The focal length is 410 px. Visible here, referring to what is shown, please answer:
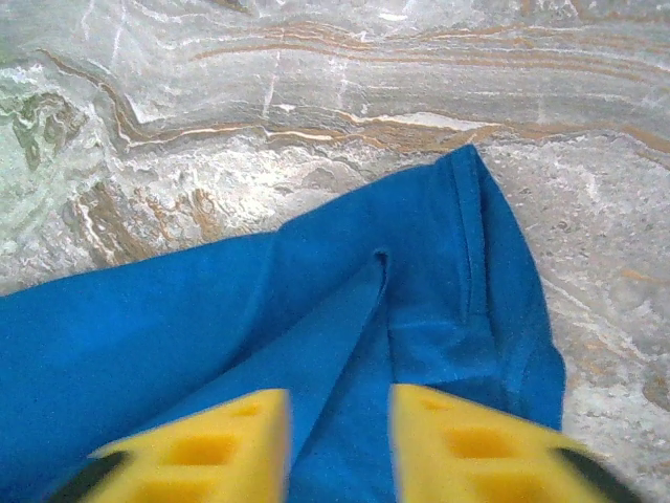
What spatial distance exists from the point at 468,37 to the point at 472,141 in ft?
0.172

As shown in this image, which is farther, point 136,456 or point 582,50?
point 582,50

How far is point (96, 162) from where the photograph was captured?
0.240 m

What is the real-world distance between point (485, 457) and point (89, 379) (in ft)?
0.685

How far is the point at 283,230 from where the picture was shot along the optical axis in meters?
0.192

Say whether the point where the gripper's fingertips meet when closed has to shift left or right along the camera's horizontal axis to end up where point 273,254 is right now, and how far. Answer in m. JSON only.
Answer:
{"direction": "left", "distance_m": 0.030}

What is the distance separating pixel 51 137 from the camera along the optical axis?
0.249 m

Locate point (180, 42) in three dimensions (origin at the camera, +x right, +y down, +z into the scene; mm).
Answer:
(-90, -120, 233)

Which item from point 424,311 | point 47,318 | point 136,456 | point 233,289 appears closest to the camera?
point 136,456

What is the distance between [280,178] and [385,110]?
0.064 metres

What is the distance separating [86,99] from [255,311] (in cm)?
17.4

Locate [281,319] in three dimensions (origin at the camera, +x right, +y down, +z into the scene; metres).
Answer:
(-0.026, 0.031, 0.191)

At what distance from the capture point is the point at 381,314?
0.580 feet

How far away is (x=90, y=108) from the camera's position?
24.4cm

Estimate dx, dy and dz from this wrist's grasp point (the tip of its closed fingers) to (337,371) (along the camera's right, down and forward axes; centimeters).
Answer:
(-0.1, 1.4, 7.5)

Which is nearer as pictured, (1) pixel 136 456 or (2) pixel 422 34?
(1) pixel 136 456

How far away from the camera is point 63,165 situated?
0.245 meters

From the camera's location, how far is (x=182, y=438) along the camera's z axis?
0.070 metres

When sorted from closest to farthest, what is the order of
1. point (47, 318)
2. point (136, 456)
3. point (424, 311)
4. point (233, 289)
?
point (136, 456) < point (424, 311) < point (233, 289) < point (47, 318)

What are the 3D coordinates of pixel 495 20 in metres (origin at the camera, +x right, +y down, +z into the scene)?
(0.077, -0.112, 0.195)

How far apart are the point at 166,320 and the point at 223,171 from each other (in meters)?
0.083

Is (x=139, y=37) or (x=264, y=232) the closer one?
(x=264, y=232)

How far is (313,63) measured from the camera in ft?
0.703

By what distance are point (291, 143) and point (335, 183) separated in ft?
0.108

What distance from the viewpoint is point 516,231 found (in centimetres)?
17.4

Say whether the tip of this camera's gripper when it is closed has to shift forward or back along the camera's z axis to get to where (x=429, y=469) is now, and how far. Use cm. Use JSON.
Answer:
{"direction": "back", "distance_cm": 3.3}

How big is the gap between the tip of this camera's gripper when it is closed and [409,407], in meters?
0.020
